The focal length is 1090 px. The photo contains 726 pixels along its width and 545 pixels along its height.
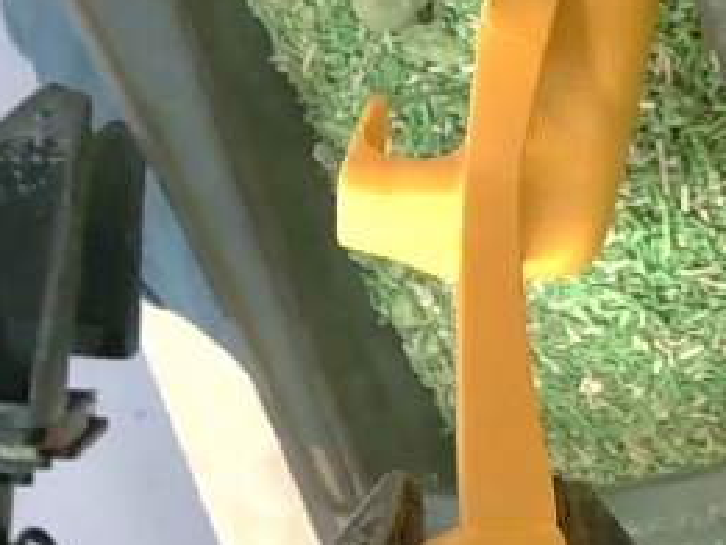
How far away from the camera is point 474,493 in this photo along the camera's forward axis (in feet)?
0.358

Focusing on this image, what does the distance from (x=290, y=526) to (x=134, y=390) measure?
21.6 centimetres

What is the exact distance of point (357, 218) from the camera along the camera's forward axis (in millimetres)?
178

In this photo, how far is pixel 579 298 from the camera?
28.3 centimetres

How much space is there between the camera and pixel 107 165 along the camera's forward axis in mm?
358

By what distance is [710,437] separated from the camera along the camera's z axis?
27.5cm

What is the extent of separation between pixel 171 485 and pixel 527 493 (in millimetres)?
700

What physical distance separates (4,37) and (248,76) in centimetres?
47.6

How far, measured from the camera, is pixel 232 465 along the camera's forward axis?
2.177 feet

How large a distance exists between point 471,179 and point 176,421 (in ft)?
1.968

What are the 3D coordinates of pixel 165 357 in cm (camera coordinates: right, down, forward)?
(-12.1, 5.4, 70.5)

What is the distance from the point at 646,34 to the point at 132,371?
64.8 centimetres

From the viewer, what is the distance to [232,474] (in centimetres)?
66.9

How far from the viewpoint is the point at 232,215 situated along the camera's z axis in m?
0.361

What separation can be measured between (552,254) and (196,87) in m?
0.219

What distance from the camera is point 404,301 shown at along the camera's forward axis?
36.8cm

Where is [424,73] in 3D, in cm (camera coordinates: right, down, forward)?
(1.9, -5.9, 33.2)

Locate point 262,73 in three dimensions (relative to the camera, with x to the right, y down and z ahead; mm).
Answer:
(-33, -67, 384)
